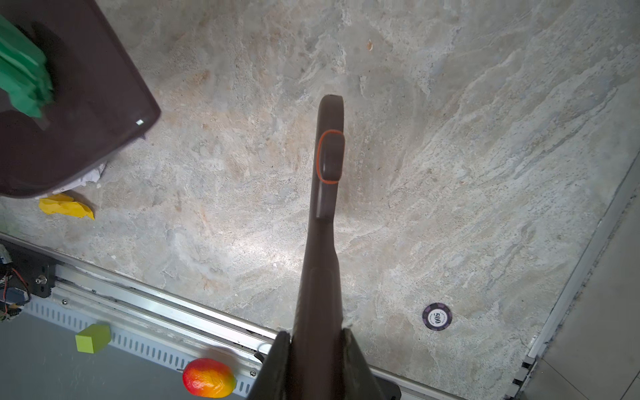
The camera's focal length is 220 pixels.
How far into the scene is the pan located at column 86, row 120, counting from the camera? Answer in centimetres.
roughly 14.3cm

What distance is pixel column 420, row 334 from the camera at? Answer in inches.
roughly 13.2in

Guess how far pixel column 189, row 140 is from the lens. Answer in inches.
roughly 12.9in

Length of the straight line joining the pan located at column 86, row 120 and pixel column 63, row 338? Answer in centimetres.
roughly 49.2cm

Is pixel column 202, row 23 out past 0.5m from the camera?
no

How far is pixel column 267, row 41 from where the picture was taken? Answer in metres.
roughly 0.293m

